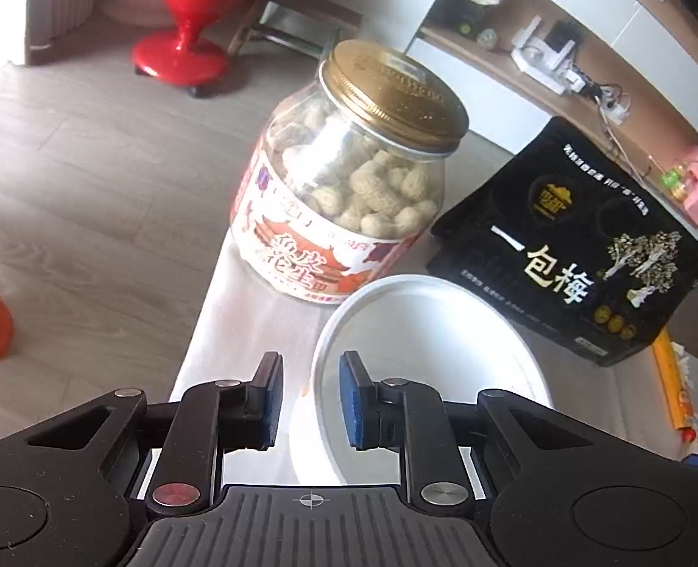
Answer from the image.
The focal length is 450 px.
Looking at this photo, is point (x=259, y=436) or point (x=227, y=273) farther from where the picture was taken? point (x=227, y=273)
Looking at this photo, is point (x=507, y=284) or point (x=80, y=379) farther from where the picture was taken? point (x=80, y=379)
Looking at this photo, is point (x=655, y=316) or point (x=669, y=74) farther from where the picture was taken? point (x=669, y=74)
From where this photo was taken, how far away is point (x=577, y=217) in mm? 317
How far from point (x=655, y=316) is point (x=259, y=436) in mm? 408
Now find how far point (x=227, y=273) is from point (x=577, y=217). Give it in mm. 259
